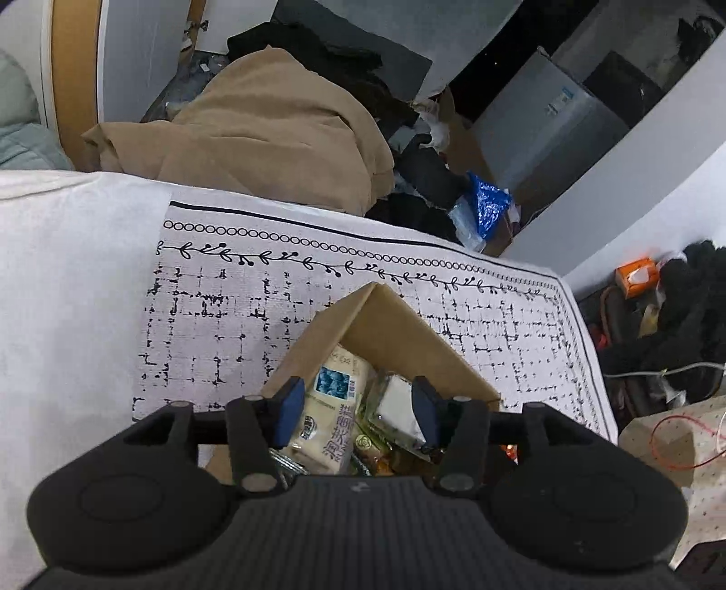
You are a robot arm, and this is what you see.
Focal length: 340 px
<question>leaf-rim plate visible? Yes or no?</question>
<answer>no</answer>
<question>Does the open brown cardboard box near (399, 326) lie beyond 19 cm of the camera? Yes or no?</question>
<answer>yes</answer>
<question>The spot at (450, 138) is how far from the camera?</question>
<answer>152.2 cm</answer>
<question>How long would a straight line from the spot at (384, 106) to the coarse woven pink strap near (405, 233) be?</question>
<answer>no coarse woven pink strap in view</answer>
